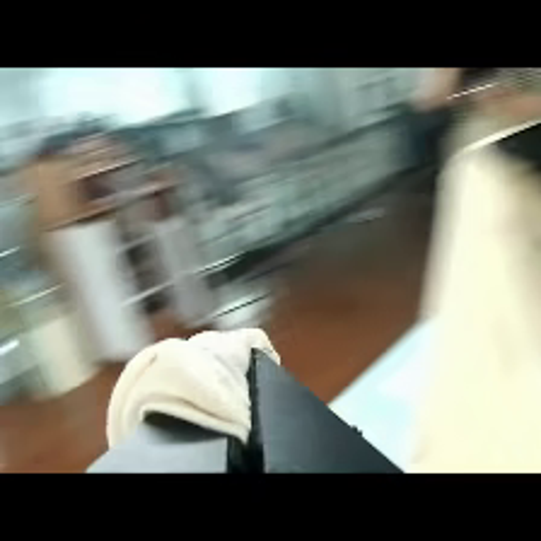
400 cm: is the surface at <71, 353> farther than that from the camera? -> No.
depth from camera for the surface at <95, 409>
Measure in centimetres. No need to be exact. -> Somewhere near 252 cm.
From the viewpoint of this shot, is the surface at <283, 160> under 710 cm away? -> Yes.
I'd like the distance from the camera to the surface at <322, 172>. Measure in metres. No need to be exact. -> 3.85 m, roughly.
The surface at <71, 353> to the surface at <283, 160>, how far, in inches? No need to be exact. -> Roughly 70 in in a straight line.
